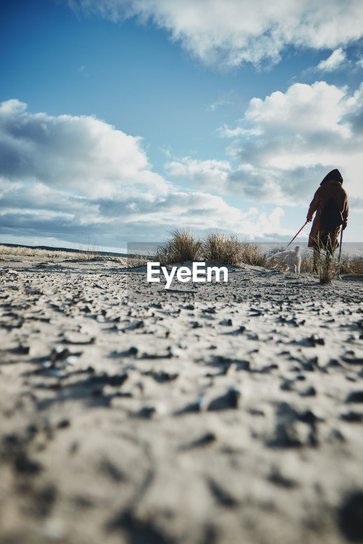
[request] For my lab report, what is the width of the person walking @ [328, 215] (cm)?
[reply] around 60 cm
[request] camera to the person walking @ [328, 215] distance pls
Report lengths in cm.
[reply] around 484 cm
[request] What's the biggest dimension of the person walking @ [328, 215] (cm)?
[reply] around 163 cm
